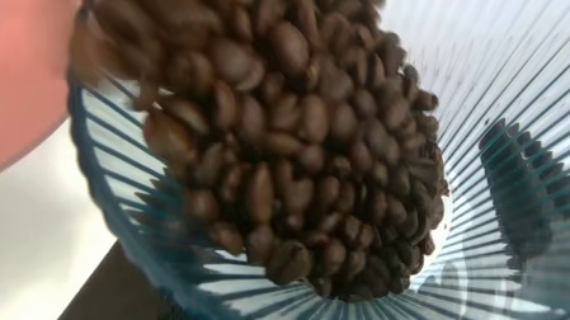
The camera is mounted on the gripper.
<question>Estimate, in the real 3D scene, the distance from the spot at pixel 13,173 to the spot at pixel 48,201.</question>
<answer>27mm</answer>
<question>From the camera, how far is the spot at pixel 28,182?</question>
<answer>201mm</answer>
<question>Can you tell how far the spot at pixel 34,310 is from the camera?</question>
<answer>220mm</answer>
<question>Please tell me the depth of the spot at pixel 55,174 as seen from the camera.</question>
<answer>216mm</answer>
<question>what's the real distance the spot at pixel 79,272 to the spot at pixel 34,310</question>
<answer>30mm</answer>
<question>I'm trying to tell which is farther from the camera, the spot at pixel 14,98 or the spot at pixel 13,173.</question>
<answer>the spot at pixel 13,173</answer>
<question>Say the depth of the spot at pixel 79,272.</question>
<answer>246mm</answer>
<question>If you stretched a string from the spot at pixel 28,182 straight to the spot at pixel 14,98, how long would it be?</question>
<answer>98mm</answer>
